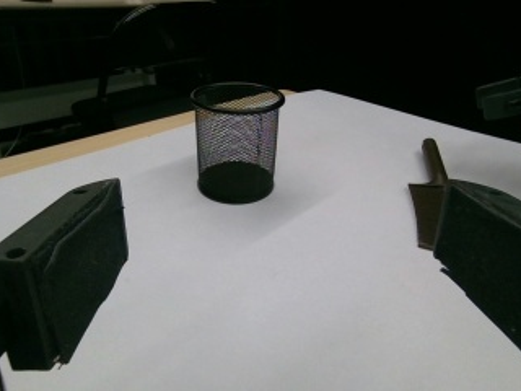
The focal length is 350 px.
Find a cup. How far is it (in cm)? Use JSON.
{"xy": [238, 162], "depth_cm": 33.5}
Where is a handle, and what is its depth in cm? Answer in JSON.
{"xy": [430, 149], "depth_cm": 44.1}
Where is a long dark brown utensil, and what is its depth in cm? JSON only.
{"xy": [425, 191], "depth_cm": 38.3}
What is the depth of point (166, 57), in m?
1.108
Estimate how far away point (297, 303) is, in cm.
25.4
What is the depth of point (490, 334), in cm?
23.8
